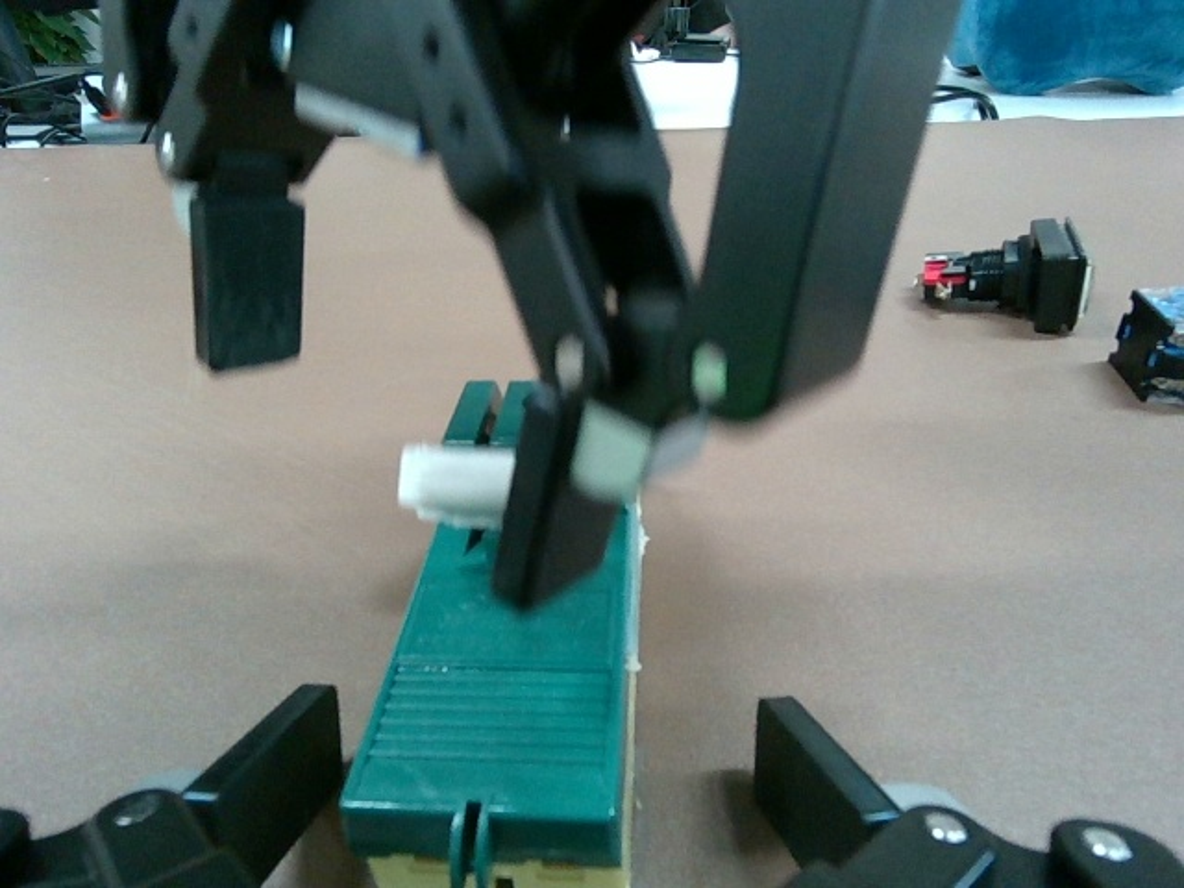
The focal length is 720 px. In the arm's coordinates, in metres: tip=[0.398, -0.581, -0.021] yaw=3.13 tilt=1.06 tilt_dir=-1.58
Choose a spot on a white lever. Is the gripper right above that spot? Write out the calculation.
White lever: pixel (454, 478)
Where the gripper would land: (552, 723)
Gap right in the image: about -0.015 m
Gap up in the image: about 0.009 m
Image right, in the arm's axes = (cos(yaw), sin(yaw)) = (cos(3.13), sin(3.13)) = (-1.000, 0.012)
Image up, in the arm's axes = (-sin(yaw), cos(yaw)) = (-0.012, -1.000)
Move = gap right * image right + gap up * image up = -0.015 * (-1.000, 0.012) + 0.009 * (-0.012, -1.000) = (0.015, -0.009) m
Goal = tip + move = (0.398, -0.581) + (0.015, -0.009) = (0.413, -0.590) m
Distance to move = sqrt(0.015^2 + (-0.009)^2) = 0.017 m
Lined up (within 0.02 m)? 0.017 < 0.02, so yes
